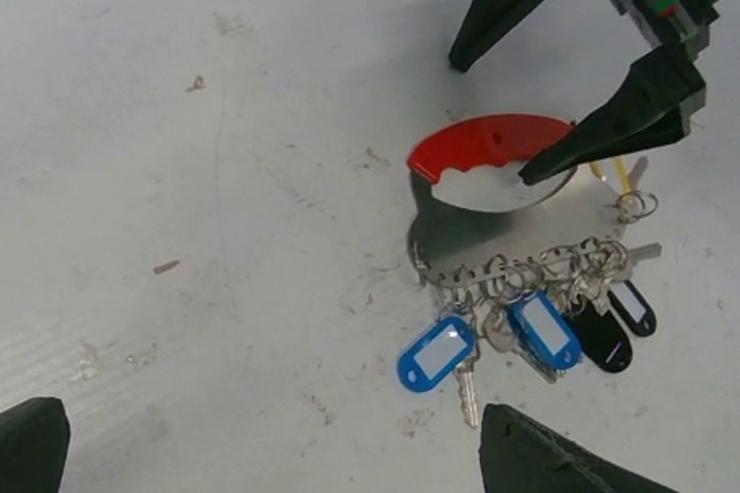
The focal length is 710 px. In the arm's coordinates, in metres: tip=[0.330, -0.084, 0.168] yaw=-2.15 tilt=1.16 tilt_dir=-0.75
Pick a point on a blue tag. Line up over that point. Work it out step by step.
Blue tag: at (444, 344)
Where the gripper would land: (147, 460)
Gap right in the picture ≈ 0.145 m
Gap up in the picture ≈ 0.061 m
Picture right, in the arm's axes = (cos(yaw), sin(yaw)) = (cos(-2.15), sin(-2.15)) = (-0.547, -0.837)
Picture up, in the arm's axes = (-sin(yaw), cos(yaw)) = (0.837, -0.547)
Move = gap right × picture right + gap up × picture up = 0.145 × (-0.547, -0.837) + 0.061 × (0.837, -0.547) = (-0.028, -0.155) m
Goal = tip + move = (0.330, -0.084) + (-0.028, -0.155) = (0.302, -0.239) m
Distance to move = √((-0.028)² + (-0.155)²) = 0.158 m
Lined up before the move (within 0.02 m)? 0.158 ≥ 0.02, so no
